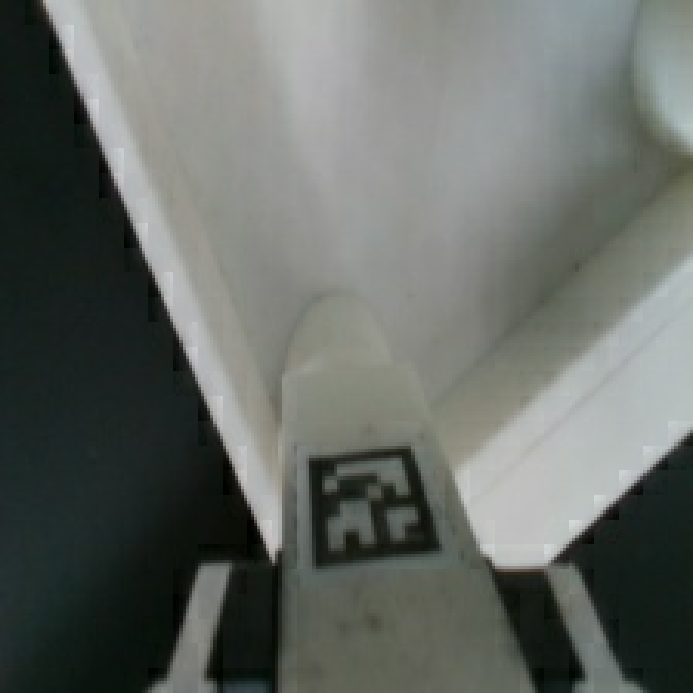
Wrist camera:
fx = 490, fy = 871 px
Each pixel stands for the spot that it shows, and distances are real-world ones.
dist the spot at pixel (57, 456) to the spot at pixel (301, 60)?
9.9 centimeters.

what depth is the spot at pixel (57, 456) at
14.8 centimeters.

I need to know if the spot at pixel (552, 140) is closer than 9.7 centimeters to the camera.
No.

dist the spot at pixel (88, 351) to the spot at pixel (552, 140)?
13.9 centimeters.

Give the 3D distance separating the spot at pixel (196, 385) and the spot at pixel (252, 443).
3.3 centimeters.

Determine whether the spot at pixel (252, 443) is positioned farther from the camera than the spot at pixel (196, 385).
No.

